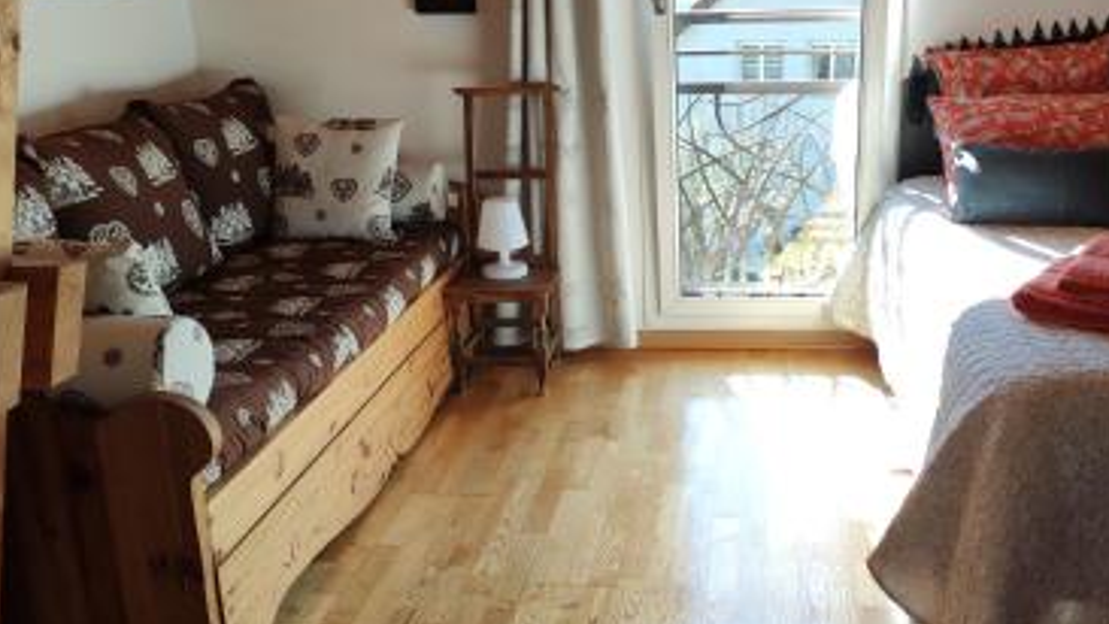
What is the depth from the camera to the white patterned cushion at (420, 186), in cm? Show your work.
Opposite edges: (420, 157), (420, 221)
Physical size parallel to the image plane ≈ 19.8 cm
Size in pixels = 221 − 157 = 64 px
Focal length ≈ 1100 px
Distance from the camera = focal length × physical size ÷ size in pixels = 1100 × 19.8 ÷ 64 = 340.3 cm
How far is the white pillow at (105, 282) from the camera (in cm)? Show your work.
Opposite edges: (14, 245), (172, 314)
Physical size parallel to the image plane ≈ 32.0 cm
Size in pixels = √((172 − 14)² + (314 − 245)²) = 172 px
Distance from the camera = focal length × physical size ÷ size in pixels = 1100 × 32.0 ÷ 172 = 204.7 cm
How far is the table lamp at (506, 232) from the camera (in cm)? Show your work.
Opposite edges: (502, 194), (502, 280)
Physical size parallel to the image plane ≈ 25.9 cm
Size in pixels = 280 − 194 = 86 px
Distance from the camera = focal length × physical size ÷ size in pixels = 1100 × 25.9 ÷ 86 = 331.3 cm
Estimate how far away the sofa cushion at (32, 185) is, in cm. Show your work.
Opposite edges: (24, 140), (24, 242)
Physical size parallel to the image plane ≈ 22.0 cm
Size in pixels = 242 − 140 = 102 px
Distance from the camera = focal length × physical size ÷ size in pixels = 1100 × 22.0 ÷ 102 = 237.3 cm
